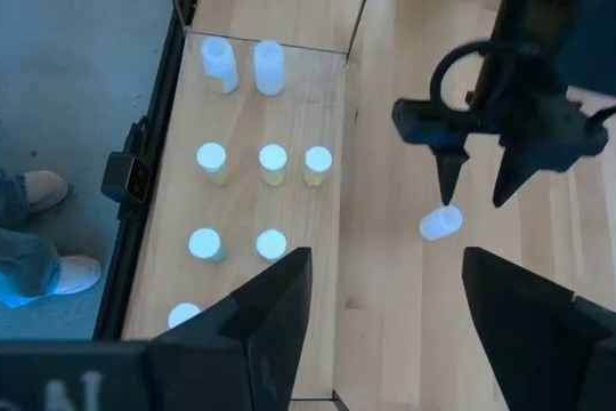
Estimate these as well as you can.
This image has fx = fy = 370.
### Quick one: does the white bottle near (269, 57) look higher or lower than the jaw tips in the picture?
Higher

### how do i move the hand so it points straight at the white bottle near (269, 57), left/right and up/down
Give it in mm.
Left by 93 mm and up by 65 mm

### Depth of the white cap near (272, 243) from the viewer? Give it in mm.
Roughly 336 mm

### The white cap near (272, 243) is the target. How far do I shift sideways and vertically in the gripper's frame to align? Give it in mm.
Left by 79 mm and down by 95 mm

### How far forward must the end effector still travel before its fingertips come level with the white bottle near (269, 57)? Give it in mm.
Roughly 321 mm

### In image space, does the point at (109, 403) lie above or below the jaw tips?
Below

